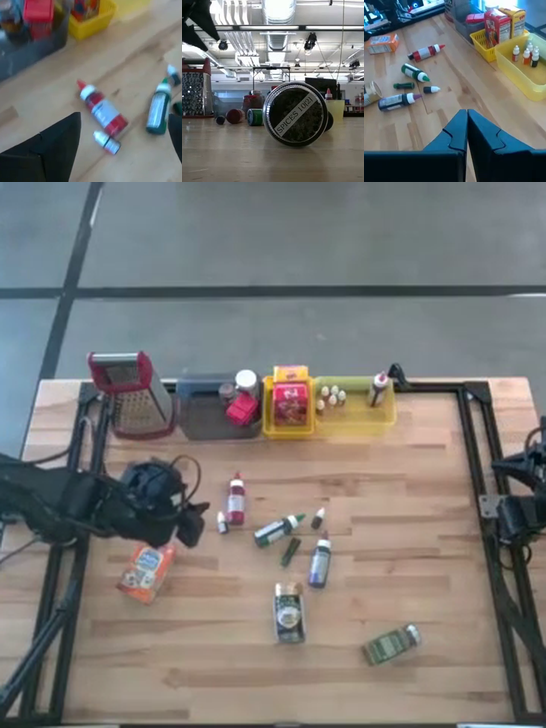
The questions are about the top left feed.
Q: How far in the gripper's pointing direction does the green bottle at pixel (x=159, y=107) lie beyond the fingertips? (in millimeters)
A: 171 mm
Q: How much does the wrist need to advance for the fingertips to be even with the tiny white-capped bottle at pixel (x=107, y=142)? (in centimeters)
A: 12.6 cm
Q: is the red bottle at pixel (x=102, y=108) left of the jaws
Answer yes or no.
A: Yes
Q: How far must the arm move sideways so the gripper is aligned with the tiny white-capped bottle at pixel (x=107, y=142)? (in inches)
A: 0.6 in to the left
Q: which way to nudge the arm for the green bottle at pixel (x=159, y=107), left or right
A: Right
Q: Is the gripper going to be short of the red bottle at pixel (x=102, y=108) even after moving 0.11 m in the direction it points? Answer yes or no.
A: Yes
